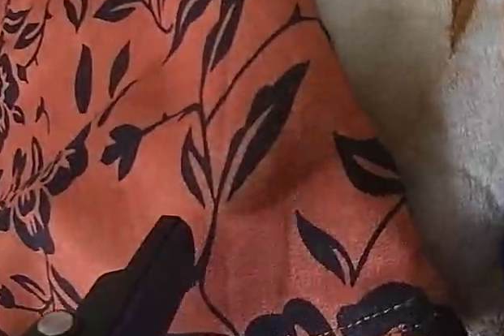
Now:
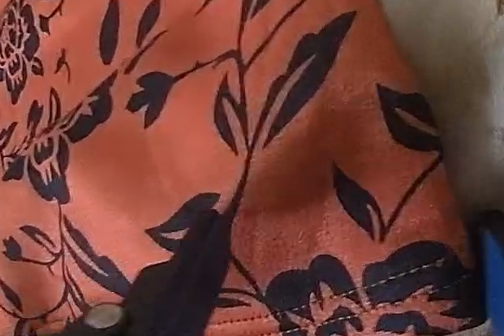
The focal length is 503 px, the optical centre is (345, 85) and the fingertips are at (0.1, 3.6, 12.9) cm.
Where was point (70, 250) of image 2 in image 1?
[59, 298]
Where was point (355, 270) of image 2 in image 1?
[329, 313]
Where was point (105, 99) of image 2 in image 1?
[81, 152]
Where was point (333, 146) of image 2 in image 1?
[296, 195]
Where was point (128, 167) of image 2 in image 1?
[106, 219]
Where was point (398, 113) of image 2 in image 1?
[356, 160]
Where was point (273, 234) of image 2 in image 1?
[245, 281]
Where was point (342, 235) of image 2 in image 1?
[312, 280]
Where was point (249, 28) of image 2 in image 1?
[210, 79]
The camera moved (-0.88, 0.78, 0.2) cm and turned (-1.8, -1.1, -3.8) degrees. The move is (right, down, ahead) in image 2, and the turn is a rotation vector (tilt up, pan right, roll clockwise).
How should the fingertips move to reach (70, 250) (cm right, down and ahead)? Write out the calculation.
Same point in image 1: (59, 298)
Lens distortion: too large to triangulate
Depth by eye ≈ 16.7 cm
Right of the camera ≈ -10.8 cm
Down from the camera ≈ 6.4 cm
Offset = (right, down, depth) − fingertips = (-10.8, 6.4, 16.7) − (0.1, 3.6, 12.9) = (-10.9, 2.8, 3.8) cm
Between the fingers? no
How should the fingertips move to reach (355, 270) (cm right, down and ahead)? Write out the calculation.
Same point in image 1: (329, 313)
Lens distortion: too large to triangulate
Depth by eye ≈ 11.9 cm
Right of the camera ≈ 0.2 cm
Down from the camera ≈ 4.6 cm
Offset = (right, down, depth) − fingertips = (0.2, 4.6, 11.9) − (0.1, 3.6, 12.9) = (0.1, 1.0, -1.0) cm
Between the fingers? yes
